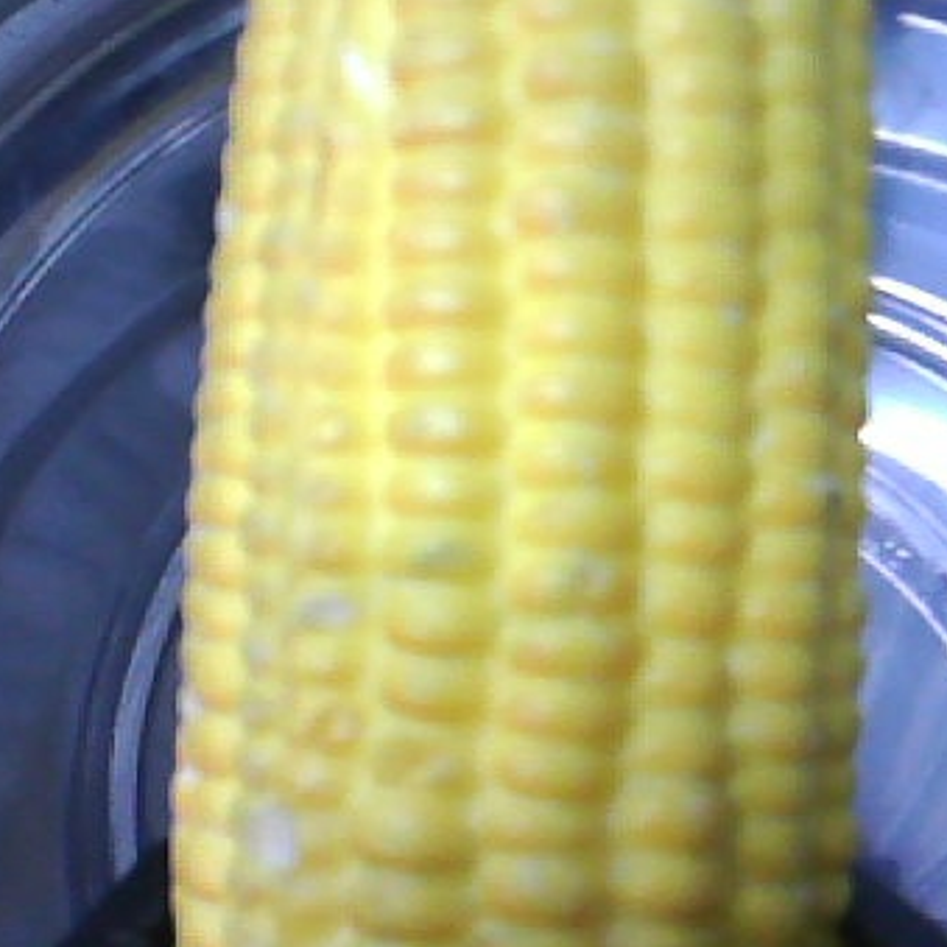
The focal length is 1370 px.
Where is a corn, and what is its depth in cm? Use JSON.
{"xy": [518, 649], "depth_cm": 8.1}
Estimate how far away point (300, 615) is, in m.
0.083
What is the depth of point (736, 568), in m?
0.084
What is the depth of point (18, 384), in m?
0.198
